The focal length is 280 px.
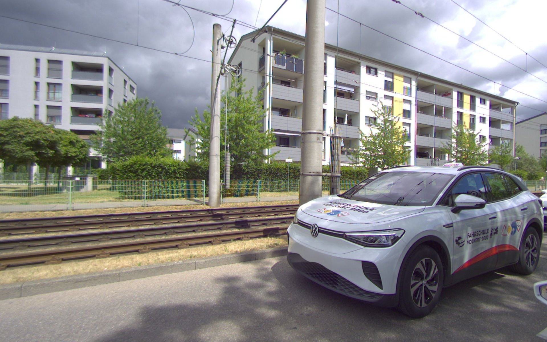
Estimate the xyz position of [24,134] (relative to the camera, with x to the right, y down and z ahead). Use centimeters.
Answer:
(-1320, -197, 1477)

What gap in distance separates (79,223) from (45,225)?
737 mm

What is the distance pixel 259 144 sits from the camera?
16.8 meters

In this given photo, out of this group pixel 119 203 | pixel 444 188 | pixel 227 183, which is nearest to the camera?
pixel 444 188

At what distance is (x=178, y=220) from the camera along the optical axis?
910 cm

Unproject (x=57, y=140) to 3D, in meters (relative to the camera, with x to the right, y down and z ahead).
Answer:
(-13.25, -1.88, 17.07)

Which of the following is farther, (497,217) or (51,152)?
(51,152)

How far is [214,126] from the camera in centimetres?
1252

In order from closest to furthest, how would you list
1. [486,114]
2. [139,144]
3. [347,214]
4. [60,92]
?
1. [347,214]
2. [139,144]
3. [60,92]
4. [486,114]

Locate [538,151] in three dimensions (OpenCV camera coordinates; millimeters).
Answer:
(50815, -4014, 54111)

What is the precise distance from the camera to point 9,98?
114 ft

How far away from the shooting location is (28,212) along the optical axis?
30.8 feet

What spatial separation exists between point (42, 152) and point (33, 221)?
9195 millimetres

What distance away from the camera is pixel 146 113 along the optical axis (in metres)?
22.4

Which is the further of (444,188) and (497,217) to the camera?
(497,217)

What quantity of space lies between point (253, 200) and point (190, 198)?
3.23 meters

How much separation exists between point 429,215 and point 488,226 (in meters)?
1.32

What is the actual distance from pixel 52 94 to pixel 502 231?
45943mm

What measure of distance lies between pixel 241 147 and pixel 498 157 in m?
39.3

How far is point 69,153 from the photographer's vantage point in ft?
62.4

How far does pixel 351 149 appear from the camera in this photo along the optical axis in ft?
103

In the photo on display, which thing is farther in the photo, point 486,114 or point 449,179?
point 486,114

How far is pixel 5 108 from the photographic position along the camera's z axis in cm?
3511
